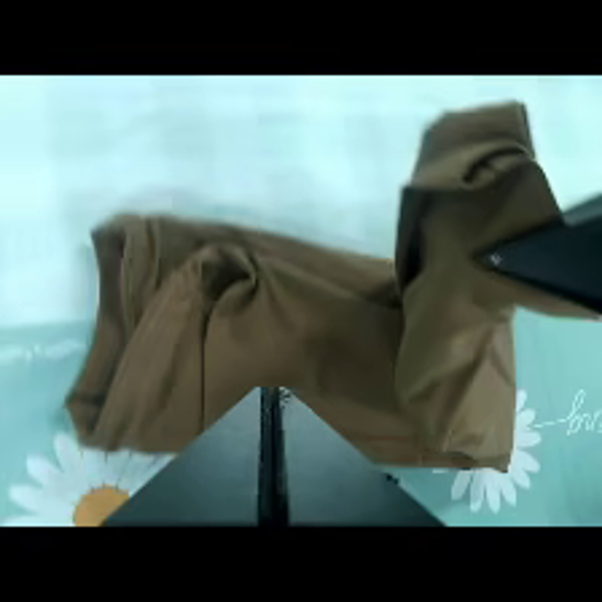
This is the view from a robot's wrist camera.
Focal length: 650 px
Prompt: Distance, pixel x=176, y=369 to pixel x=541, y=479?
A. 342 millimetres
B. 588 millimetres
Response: A

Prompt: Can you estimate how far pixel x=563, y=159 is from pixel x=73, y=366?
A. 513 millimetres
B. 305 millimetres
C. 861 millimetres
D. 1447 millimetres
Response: A

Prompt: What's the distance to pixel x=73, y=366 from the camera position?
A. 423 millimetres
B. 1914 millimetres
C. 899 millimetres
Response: A

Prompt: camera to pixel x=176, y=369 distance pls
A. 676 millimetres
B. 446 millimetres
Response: B

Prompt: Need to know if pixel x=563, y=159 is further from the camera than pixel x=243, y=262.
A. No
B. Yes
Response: B

